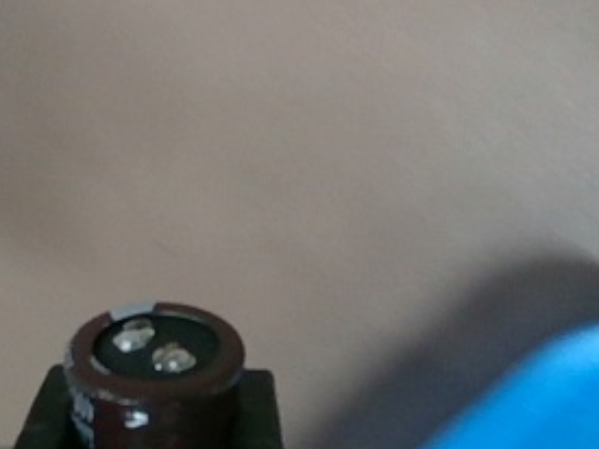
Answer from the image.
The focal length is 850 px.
The vector from the surface at x=329, y=221 to the surface at x=530, y=312 has a length of 3 inches.
The surface at x=262, y=144 and the surface at x=428, y=297 sit about 3 inches from each other.
The surface at x=530, y=312 has a depth from the camera of 11 inches.
The surface at x=262, y=144 has a depth from the camera of 10 inches.
Straight-line distance, the surface at x=197, y=116 to the surface at x=523, y=90: 4 inches.
